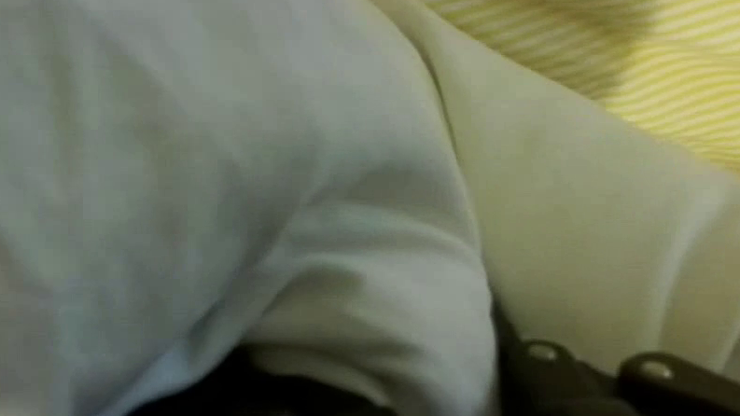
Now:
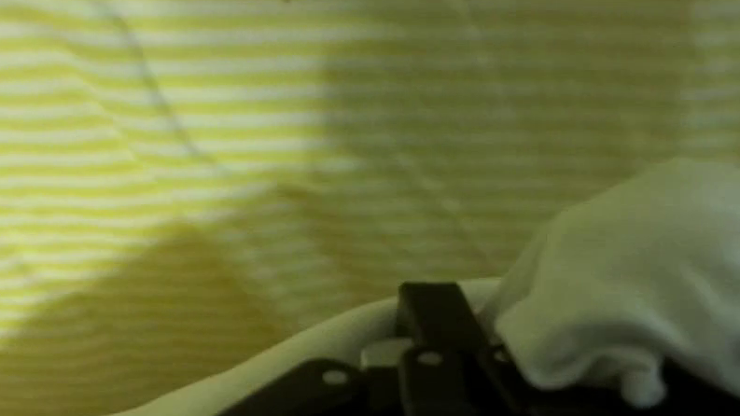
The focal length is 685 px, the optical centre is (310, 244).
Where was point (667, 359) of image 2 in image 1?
moved
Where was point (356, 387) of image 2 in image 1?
on the gripper
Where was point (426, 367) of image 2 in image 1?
on the gripper
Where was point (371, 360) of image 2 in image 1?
on the gripper
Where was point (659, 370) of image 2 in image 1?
on the gripper
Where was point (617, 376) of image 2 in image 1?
on the gripper
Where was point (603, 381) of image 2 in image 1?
on the gripper
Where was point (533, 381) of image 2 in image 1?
on the gripper
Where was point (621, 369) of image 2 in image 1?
on the gripper
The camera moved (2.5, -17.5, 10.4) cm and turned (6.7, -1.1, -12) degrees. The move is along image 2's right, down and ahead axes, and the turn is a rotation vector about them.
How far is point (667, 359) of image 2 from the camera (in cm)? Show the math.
In image 1: it moved, so can't triangulate
Depth by eye ≈ 11.9 cm
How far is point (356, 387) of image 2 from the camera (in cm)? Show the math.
In image 1: it moves with the camera, so can't triangulate
Depth by eye ≈ 11.9 cm
